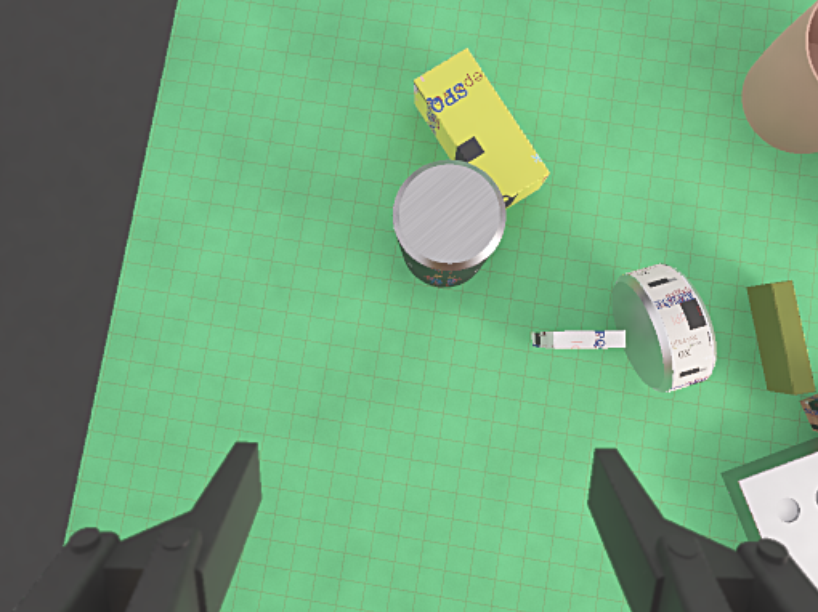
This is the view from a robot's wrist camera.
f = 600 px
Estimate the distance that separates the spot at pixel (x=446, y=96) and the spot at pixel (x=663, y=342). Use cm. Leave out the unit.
22
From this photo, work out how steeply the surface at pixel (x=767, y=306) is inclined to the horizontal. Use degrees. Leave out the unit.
89
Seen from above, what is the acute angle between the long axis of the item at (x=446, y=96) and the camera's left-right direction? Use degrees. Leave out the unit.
58
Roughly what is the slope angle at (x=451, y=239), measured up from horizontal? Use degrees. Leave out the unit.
0
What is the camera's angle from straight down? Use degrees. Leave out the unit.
4
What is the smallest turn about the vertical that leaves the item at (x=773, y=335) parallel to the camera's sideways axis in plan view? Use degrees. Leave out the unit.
82
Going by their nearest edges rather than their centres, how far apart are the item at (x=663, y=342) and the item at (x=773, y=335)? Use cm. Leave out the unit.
6
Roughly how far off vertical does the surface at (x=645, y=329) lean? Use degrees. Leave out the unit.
0
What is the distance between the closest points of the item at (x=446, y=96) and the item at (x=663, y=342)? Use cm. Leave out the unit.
9
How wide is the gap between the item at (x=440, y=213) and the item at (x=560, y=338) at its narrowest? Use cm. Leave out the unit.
6
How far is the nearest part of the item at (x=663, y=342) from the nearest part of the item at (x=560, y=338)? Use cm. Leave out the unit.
2
